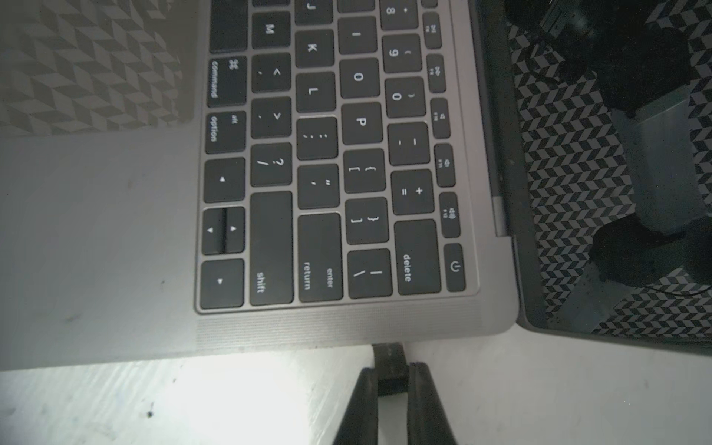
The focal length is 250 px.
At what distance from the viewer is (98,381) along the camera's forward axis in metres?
0.096

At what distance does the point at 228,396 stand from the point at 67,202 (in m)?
0.092

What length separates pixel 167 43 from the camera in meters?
0.098

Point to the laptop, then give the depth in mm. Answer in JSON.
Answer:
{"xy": [115, 231], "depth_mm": 93}

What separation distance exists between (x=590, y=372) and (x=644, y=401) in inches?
0.93

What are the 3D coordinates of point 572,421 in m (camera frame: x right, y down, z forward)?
(0.081, 0.070, 0.096)

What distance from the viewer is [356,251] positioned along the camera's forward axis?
0.301ft

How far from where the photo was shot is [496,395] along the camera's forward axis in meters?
0.096

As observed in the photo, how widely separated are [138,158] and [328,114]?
0.075 m

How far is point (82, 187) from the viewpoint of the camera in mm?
94

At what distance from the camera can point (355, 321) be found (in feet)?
0.303

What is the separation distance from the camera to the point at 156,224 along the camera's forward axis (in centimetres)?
9.3

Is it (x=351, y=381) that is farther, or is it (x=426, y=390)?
(x=351, y=381)

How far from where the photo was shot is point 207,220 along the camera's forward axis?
9.3 cm

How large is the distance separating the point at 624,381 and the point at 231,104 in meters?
0.185

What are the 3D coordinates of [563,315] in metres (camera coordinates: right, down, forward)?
(0.080, 0.033, 0.100)

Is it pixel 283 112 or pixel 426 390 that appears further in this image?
pixel 283 112

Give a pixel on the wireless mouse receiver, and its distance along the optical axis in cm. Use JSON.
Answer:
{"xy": [388, 360], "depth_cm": 9.6}
